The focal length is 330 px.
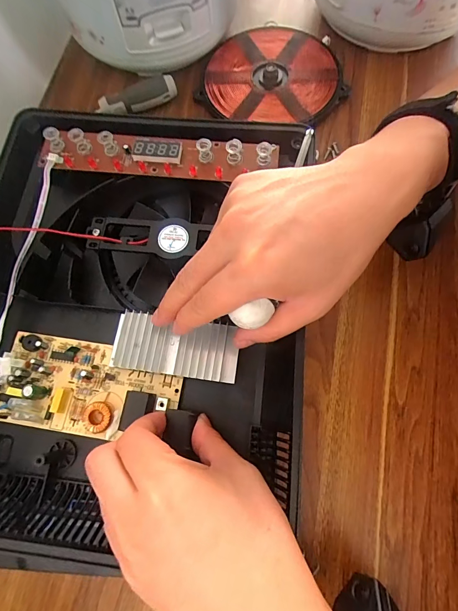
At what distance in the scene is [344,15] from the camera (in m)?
0.383

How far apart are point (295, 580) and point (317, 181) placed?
0.669 ft

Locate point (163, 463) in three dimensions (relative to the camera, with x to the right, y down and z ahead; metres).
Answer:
(-0.034, 0.083, 0.173)

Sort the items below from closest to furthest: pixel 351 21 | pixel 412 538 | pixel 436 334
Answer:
pixel 412 538 < pixel 436 334 < pixel 351 21

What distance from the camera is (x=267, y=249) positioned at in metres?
0.173

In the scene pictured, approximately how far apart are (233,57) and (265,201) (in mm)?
326

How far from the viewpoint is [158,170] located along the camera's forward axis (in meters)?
0.290

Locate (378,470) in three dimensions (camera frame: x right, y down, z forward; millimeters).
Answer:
(123, 136, 273)

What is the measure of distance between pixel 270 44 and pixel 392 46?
14.3 centimetres

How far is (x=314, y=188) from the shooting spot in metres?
0.186

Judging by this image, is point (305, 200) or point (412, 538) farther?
point (412, 538)

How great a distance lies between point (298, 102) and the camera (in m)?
0.379

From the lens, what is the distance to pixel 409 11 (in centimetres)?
34.4

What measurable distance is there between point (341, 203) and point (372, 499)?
23.5 cm

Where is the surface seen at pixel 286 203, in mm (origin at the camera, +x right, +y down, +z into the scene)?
(32, -56, 182)

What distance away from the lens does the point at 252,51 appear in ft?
1.350

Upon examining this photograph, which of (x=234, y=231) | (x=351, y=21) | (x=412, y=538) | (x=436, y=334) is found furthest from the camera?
(x=351, y=21)

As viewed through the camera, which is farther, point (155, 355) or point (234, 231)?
point (155, 355)

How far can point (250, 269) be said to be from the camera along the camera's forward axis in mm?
175

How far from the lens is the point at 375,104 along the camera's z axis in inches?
14.98

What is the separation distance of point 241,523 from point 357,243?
0.160 m

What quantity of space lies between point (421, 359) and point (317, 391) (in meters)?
0.097

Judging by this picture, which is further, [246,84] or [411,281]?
[246,84]
